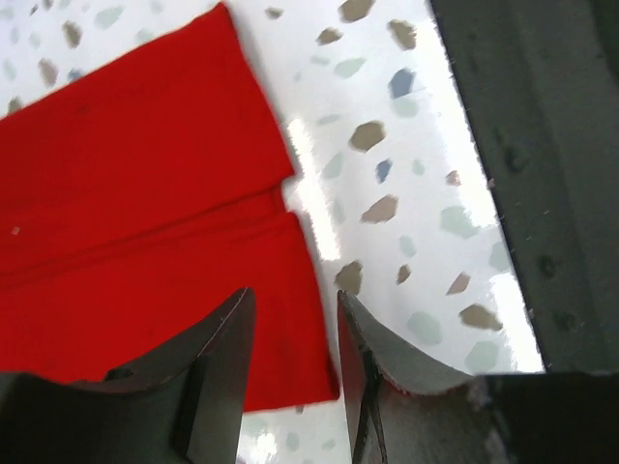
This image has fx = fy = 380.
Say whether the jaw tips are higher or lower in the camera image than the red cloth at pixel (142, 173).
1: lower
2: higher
1
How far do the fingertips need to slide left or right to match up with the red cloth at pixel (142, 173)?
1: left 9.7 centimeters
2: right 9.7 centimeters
1
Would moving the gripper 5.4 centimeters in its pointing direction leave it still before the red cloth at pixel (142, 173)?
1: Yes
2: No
1
